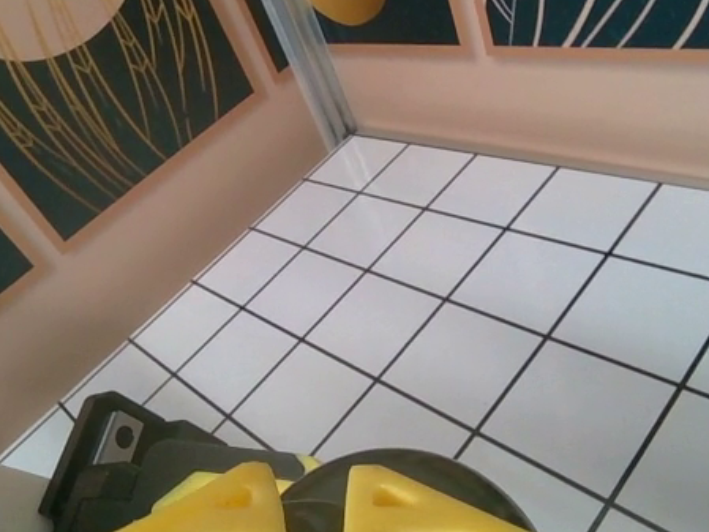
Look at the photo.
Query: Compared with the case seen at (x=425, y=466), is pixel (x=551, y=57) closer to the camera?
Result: no
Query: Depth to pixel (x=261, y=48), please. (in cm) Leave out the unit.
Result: 80.1
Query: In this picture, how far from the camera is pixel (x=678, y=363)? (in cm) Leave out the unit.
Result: 45.2
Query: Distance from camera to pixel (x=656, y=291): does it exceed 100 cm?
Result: no
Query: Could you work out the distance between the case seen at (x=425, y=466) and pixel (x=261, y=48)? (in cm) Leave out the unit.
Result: 77.3
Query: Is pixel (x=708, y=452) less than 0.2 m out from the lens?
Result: no
